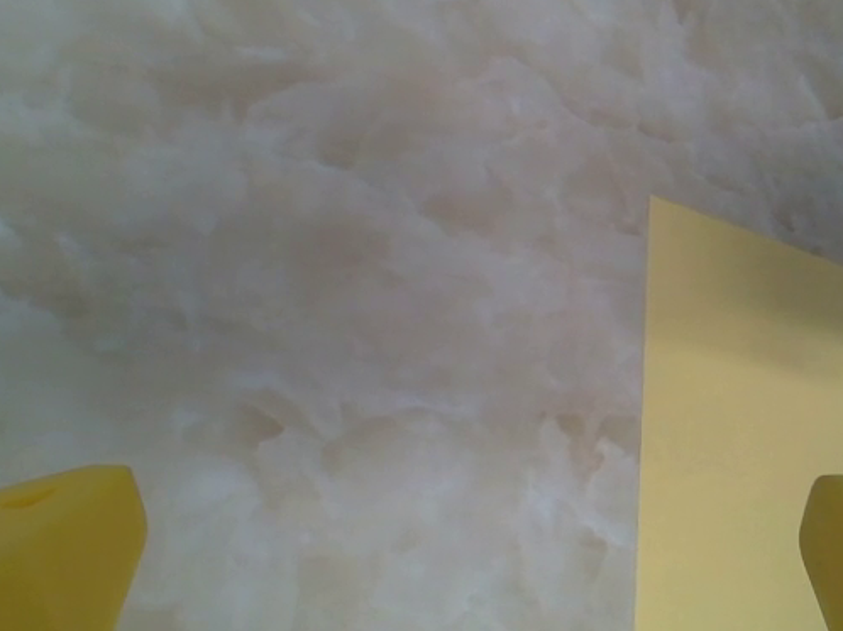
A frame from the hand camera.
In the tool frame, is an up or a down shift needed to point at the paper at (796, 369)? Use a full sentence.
For pointing at the paper at (796, 369), the required vertical shift in the gripper's frame is down.
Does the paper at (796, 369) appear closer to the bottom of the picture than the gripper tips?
No.
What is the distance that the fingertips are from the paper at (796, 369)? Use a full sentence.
The gap between the jaw tips and the paper is about 8.5 inches.
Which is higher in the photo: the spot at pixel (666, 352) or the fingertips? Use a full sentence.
In the photo, the spot at pixel (666, 352) appears higher than the fingertips.
